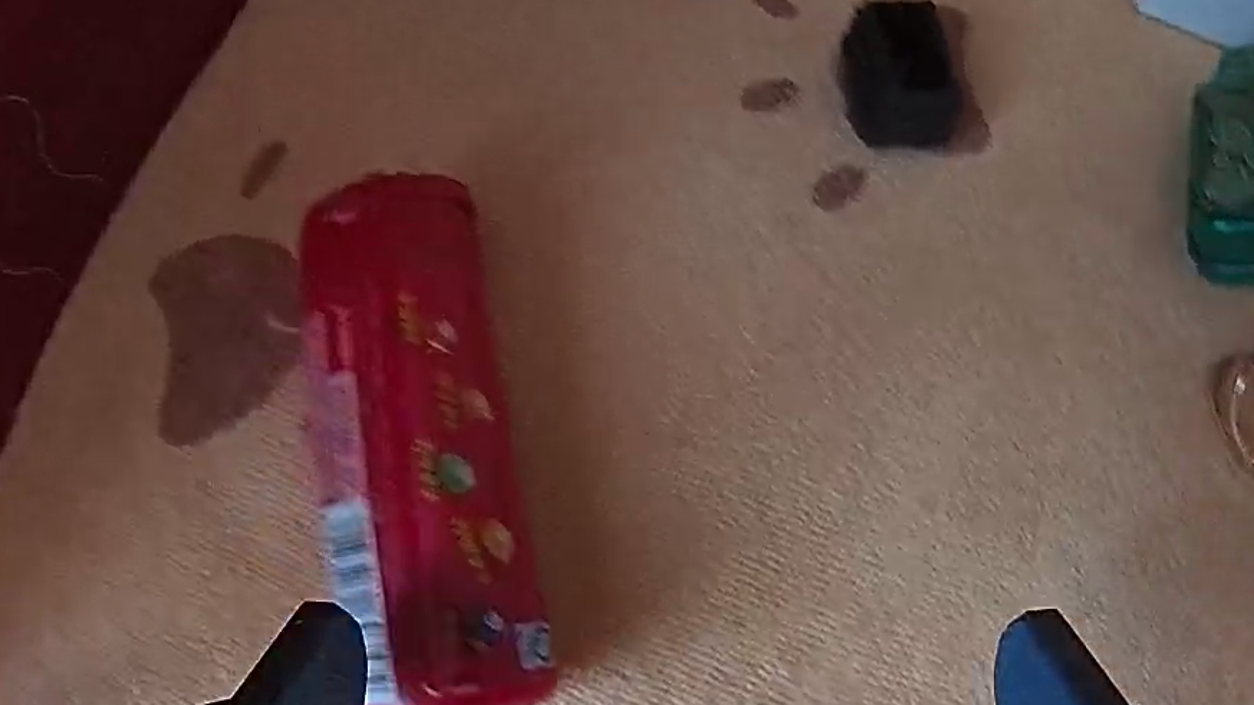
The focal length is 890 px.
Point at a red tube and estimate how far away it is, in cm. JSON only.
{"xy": [425, 447], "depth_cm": 14.0}
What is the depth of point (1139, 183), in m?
0.187
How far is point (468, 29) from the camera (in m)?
0.191
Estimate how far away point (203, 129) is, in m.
0.181
